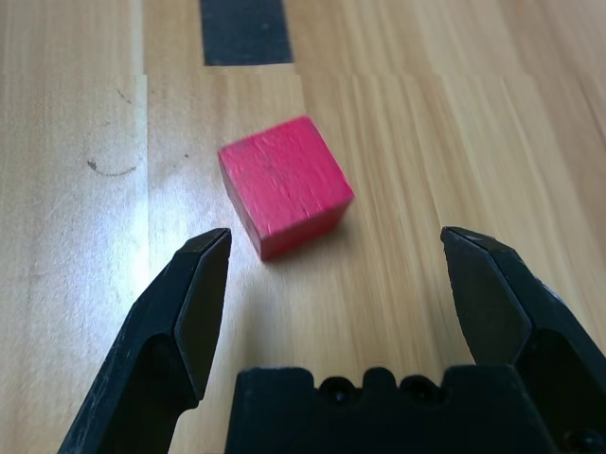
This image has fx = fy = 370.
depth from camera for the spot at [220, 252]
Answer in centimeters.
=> 11.5 cm
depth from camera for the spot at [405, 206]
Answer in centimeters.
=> 18.3 cm
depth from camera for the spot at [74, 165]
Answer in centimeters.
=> 17.4 cm
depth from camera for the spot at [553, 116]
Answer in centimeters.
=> 21.1 cm
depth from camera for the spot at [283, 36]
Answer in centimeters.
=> 21.0 cm
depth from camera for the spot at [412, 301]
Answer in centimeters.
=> 16.9 cm
